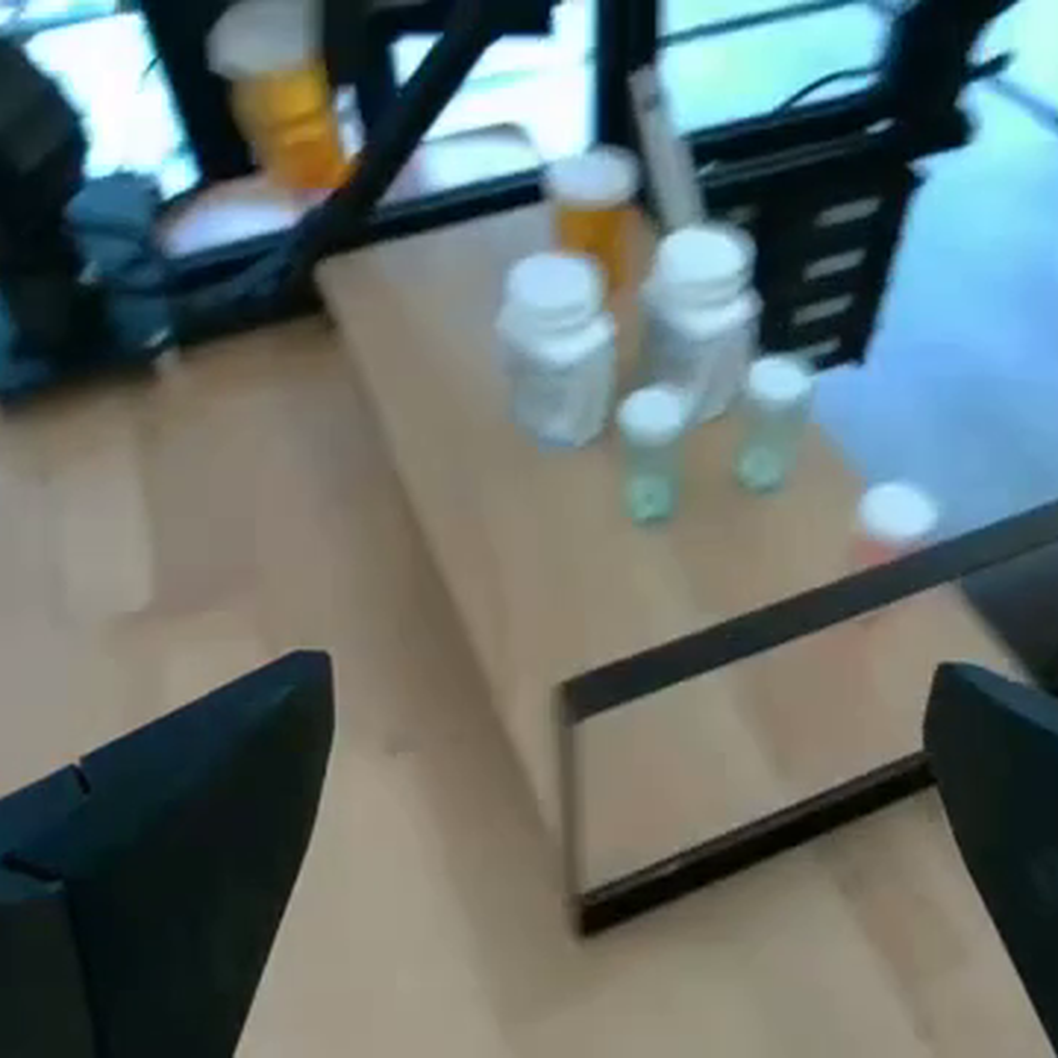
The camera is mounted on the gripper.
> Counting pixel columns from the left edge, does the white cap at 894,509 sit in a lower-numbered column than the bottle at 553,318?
No
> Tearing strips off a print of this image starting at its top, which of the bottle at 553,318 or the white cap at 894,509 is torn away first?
The bottle
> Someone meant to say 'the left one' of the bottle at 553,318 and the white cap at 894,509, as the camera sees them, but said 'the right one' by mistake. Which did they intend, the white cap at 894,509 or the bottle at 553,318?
The bottle
